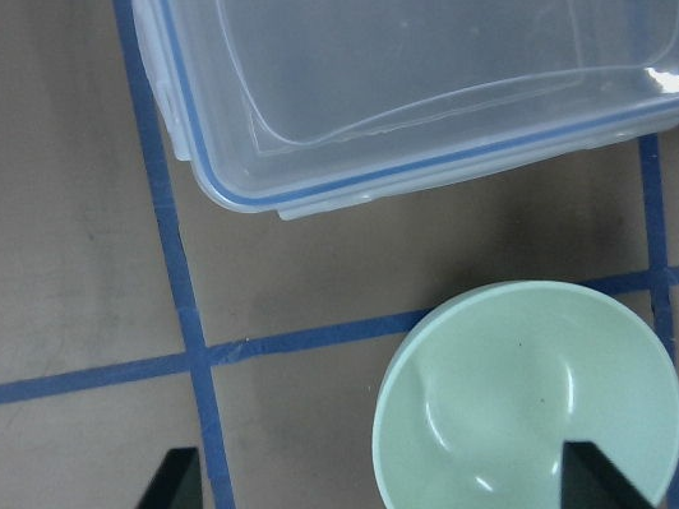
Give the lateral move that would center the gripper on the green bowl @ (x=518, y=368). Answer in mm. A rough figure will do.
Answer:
right by 66 mm
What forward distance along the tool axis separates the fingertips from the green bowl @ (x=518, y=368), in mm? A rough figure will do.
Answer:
90 mm
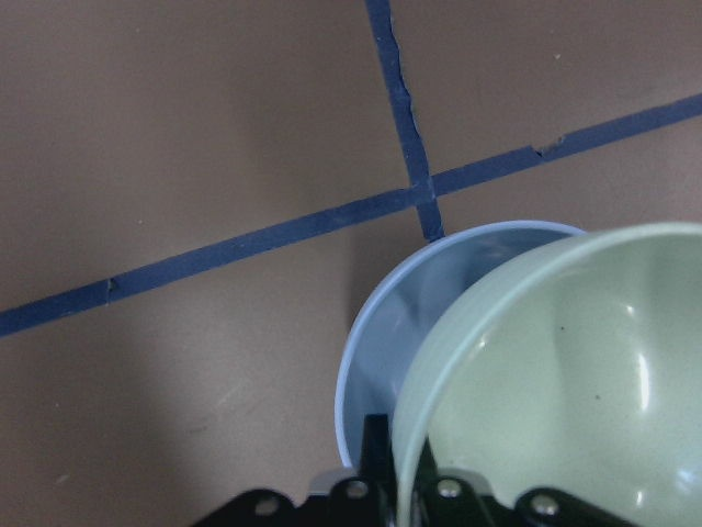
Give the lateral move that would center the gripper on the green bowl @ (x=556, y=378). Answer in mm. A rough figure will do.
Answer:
right by 63 mm
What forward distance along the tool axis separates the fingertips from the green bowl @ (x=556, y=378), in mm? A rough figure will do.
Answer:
30 mm
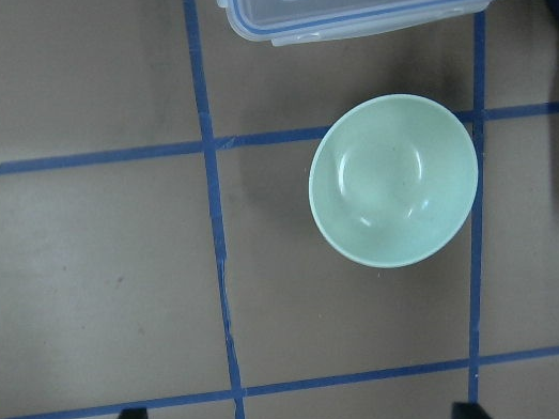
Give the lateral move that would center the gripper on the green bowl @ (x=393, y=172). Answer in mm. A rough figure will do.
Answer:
right by 106 mm
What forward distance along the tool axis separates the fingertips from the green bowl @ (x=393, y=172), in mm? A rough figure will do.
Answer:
293 mm
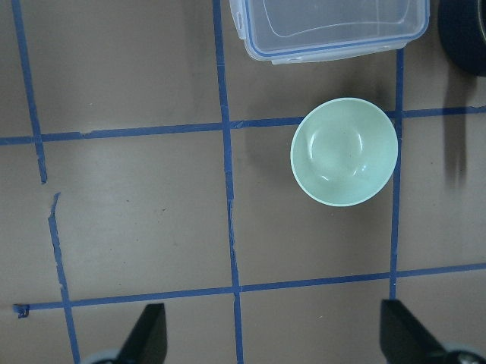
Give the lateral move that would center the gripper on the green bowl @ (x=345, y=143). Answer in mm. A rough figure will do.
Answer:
right by 125 mm
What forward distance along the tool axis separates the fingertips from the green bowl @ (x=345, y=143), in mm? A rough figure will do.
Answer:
337 mm
